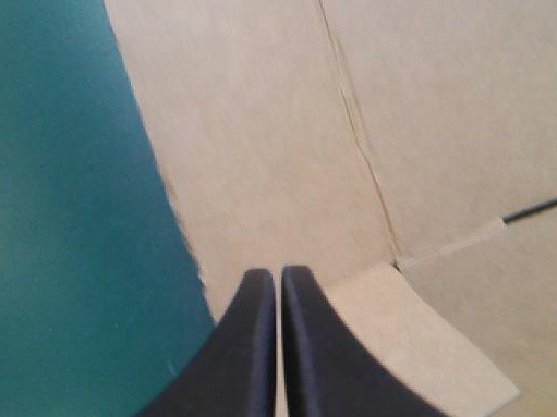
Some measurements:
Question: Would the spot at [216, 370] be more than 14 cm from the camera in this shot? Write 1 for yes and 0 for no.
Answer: 0

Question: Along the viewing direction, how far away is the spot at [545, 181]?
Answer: 33.2 cm

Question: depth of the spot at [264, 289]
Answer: 10.5 cm

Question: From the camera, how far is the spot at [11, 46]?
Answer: 37.3 cm

